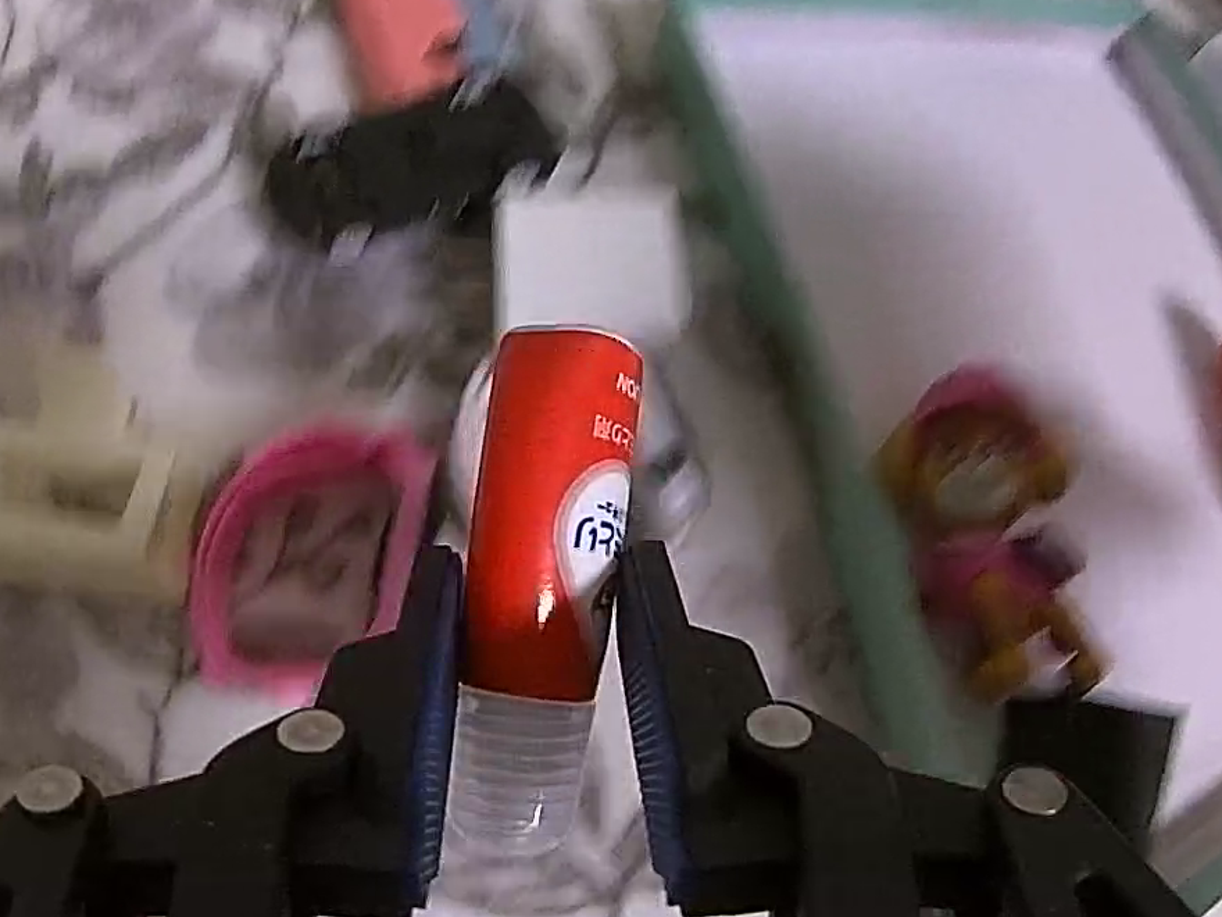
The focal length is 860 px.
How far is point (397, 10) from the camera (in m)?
0.237
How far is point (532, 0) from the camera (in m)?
0.270
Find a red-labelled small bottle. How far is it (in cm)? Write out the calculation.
Position in the image: (568, 389)
Opposite edges: (467, 579), (606, 598)
Apparent size = sqrt((606 - 467)^2 + (598 - 579)^2) = 140 px
Real size ≈ 1.9 cm
Depth = focal length * real size / apparent size = 860 * 1.9 / 140 = 11.7 cm
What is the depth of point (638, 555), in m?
0.115
